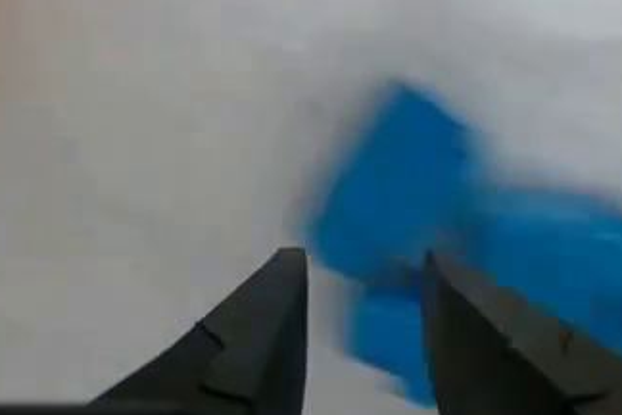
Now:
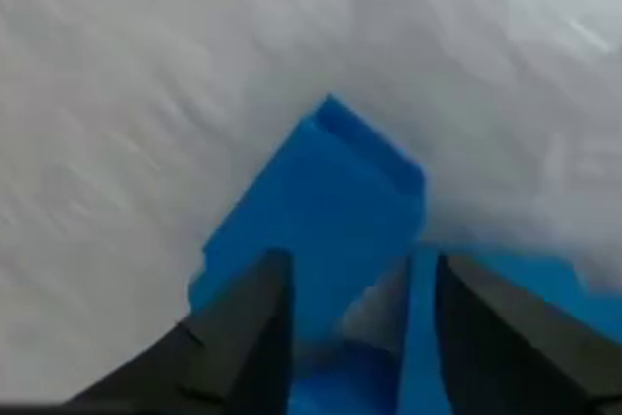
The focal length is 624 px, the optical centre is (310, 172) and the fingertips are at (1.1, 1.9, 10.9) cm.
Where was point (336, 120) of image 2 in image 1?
[412, 104]
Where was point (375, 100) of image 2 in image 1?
[434, 77]
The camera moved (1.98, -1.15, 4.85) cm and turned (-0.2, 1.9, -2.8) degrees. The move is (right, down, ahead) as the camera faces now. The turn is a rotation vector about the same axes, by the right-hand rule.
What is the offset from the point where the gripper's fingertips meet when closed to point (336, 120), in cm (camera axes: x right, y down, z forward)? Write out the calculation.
Same point in image 1: (412, 104)
Lens distortion: small
Corrected for the turn = (412, 104) rotated by (0.2, -1.9, 2.8) degrees = (394, 107)
Parallax in x = 394 − 336 = 58 px
Pixels from centre = 394 − 310 = 84 px
Depth = (focal length × move right − pixels from centre × move ahead) ÷ parallax = (624 × 1.98 − 84 × 4.85) ÷ 58 = (1235.52 − 407.4) ÷ 58 = 828.12 ÷ 58 = 14.3 cm
Right of the camera = (x − centre x) × depth ÷ focal length = (336 − 310) × 14.3 ÷ 624 = 0.6 cm
Down from the camera = (y − centre y) × depth ÷ focal length = (120 − 172) × 14.3 ÷ 624 = -1.2 cm
Offset = (right, down, depth) − fingertips = (0.6, -1.2, 14.3) − (1.1, 1.9, 10.9) = (-0.5, -3.1, 3.4) cm
Between the fingers? no
